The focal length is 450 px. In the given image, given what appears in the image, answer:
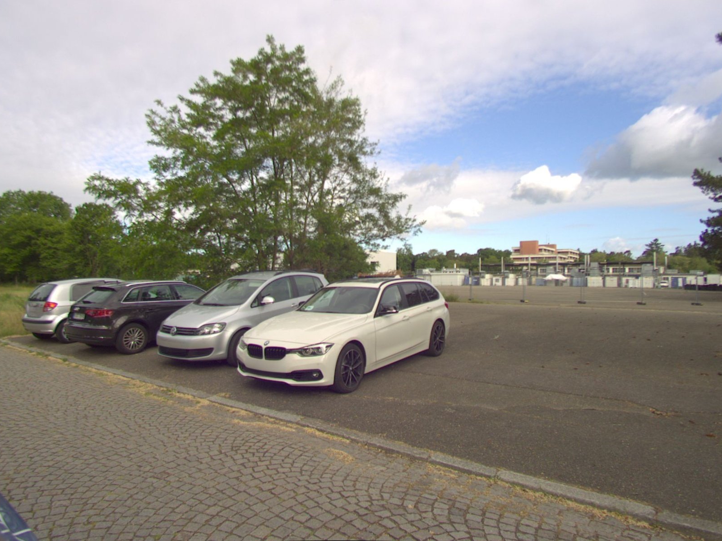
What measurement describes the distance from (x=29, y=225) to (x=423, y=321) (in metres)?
76.4

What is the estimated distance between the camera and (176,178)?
50.2 feet

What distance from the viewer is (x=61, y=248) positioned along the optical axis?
6021cm

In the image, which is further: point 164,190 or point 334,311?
point 164,190

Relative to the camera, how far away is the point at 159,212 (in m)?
15.6

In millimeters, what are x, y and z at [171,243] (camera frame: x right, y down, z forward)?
(-5878, -807, 13720)

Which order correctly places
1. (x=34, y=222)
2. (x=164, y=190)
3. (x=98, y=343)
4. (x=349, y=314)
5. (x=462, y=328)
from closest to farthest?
1. (x=349, y=314)
2. (x=98, y=343)
3. (x=462, y=328)
4. (x=164, y=190)
5. (x=34, y=222)

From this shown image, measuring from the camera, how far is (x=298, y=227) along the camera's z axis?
13601 mm

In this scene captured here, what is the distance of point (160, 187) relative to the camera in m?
17.3

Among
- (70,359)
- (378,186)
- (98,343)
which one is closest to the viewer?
(70,359)

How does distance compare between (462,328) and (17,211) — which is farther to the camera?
(17,211)

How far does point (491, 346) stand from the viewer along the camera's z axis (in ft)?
28.9

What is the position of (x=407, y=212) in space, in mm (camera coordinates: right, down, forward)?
(2253, -2754, 21925)

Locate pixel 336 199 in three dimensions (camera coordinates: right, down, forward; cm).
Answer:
(-125, -355, 2313)

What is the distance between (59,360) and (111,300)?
150 centimetres

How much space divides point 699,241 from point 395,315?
153 ft

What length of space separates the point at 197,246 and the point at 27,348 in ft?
20.4

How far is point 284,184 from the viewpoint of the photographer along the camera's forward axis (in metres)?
14.5

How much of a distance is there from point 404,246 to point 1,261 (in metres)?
72.2

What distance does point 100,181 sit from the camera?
14995 millimetres

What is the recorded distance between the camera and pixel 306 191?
63.4 feet

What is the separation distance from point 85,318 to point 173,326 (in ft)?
8.03

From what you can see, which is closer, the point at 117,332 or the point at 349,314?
the point at 349,314
